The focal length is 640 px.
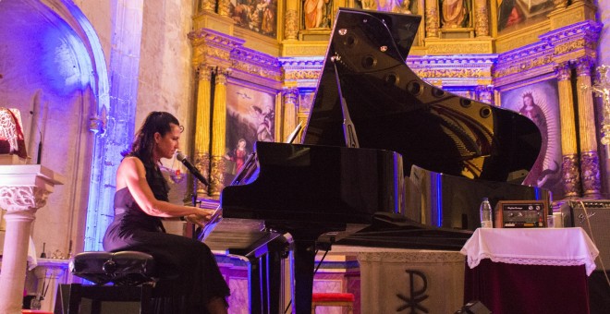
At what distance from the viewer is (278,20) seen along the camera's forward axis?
35.8 feet

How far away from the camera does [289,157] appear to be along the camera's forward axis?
290 cm

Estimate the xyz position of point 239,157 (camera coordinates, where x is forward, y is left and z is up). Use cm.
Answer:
(980, 100, -1)

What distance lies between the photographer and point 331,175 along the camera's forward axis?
2.91 metres

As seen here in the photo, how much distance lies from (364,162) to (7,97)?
5302mm

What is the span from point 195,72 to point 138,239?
690cm

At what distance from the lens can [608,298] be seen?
452cm

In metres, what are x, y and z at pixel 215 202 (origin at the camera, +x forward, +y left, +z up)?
(9.16, 1.27, -0.65)

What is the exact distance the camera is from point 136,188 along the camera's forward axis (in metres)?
3.27

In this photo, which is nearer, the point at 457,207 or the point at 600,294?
the point at 457,207

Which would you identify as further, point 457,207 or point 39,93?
point 39,93

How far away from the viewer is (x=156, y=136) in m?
3.46

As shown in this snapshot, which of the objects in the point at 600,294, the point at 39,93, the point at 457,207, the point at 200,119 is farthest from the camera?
the point at 200,119

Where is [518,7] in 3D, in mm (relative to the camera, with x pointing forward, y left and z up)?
(10242, -3418, 2385)

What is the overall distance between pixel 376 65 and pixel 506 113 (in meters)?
1.05

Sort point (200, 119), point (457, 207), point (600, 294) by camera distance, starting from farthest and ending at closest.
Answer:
point (200, 119)
point (600, 294)
point (457, 207)

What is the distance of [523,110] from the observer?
9.81 meters

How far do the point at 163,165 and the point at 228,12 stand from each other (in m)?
2.87

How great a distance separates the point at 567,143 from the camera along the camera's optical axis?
915 cm

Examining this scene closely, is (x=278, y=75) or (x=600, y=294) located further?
(x=278, y=75)

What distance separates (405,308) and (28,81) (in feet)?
15.7

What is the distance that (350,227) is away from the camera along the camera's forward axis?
9.93 ft

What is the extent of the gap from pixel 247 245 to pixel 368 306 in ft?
10.1
